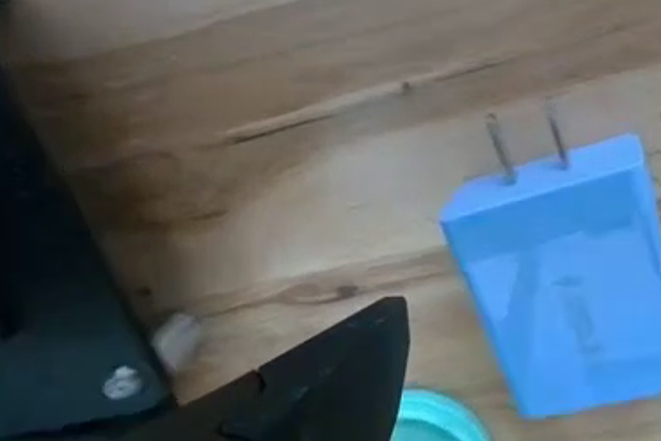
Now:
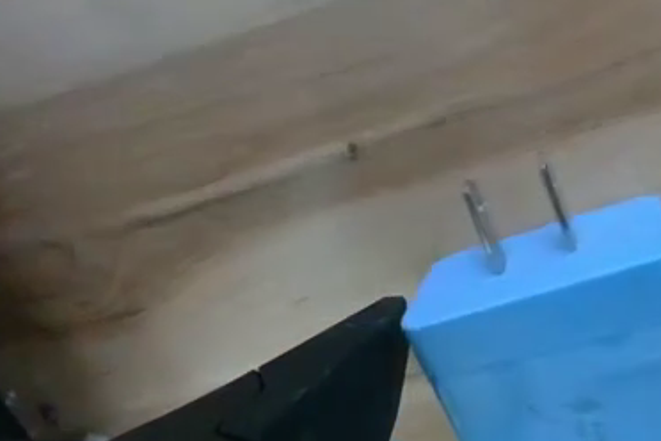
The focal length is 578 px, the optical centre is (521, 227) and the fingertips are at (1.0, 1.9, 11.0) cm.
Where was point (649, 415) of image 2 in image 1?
[618, 292]
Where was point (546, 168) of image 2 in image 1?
[553, 109]
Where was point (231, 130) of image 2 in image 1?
[313, 69]
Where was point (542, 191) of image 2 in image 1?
[548, 129]
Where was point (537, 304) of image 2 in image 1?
[541, 202]
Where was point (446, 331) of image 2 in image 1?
[471, 225]
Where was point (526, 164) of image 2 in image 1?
[537, 106]
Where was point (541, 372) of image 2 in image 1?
[541, 254]
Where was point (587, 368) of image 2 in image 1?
[575, 253]
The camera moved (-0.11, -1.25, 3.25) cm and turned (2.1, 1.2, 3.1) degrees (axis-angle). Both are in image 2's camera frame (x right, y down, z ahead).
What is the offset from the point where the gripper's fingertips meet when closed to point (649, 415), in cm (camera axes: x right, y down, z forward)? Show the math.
Match in image 1: (618, 292)
Lens distortion: small
Corrected for the turn = (618, 292) rotated by (-2.1, -1.2, -3.1) degrees = (610, 308)
Parallax in y = 308 - 415 = -107 px
Pixels from centre = 308 - 227 = 81 px
Depth = (focal length * move down - pixels from centre * move ahead) / parallax = (578 * (-1.25) - 81 * 3.25) / (-107) = (-722.5 - 263.25) / (-107) = -985.75 / (-107) = 9.2 cm
Right of the camera = (x - centre x) * depth / focal length = (649 - 521) * 9.2 / 578 = 2.0 cm
Down from the camera = (y - centre y) * depth / focal length = (415 - 227) * 9.2 / 578 = 3.0 cm
From the fingertips = (right, down, depth) - fingertips = (2.0, 3.0, 9.2) - (1.0, 1.9, 11.0) = (1.0, 1.1, -1.8) cm
Between the fingers? yes
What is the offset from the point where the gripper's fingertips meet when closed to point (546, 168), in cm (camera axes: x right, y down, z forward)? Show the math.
Match in image 1: (553, 109)
Lens distortion: small
Corrected for the turn = (553, 109) rotated by (-2.1, -1.2, -3.1) degrees = (535, 130)
Parallax in y = 130 - 168 = -38 px
Pixels from centre = 130 - 227 = -97 px
Depth = (focal length * move down - pixels from centre * move ahead) / parallax = (578 * (-1.25) - (-97) * 3.25) / (-38) = (-722.5 - (-315.25)) / (-38) = -407.25 / (-38) = 10.7 cm
Right of the camera = (x - centre x) * depth / focal length = (546 - 521) * 10.7 / 578 = 0.5 cm
Down from the camera = (y - centre y) * depth / focal length = (168 - 227) * 10.7 / 578 = -1.1 cm
From the fingertips = (right, down, depth) - fingertips = (0.5, -1.1, 10.7) - (1.0, 1.9, 11.0) = (-0.5, -3.0, -0.3) cm
Between the fingers? no
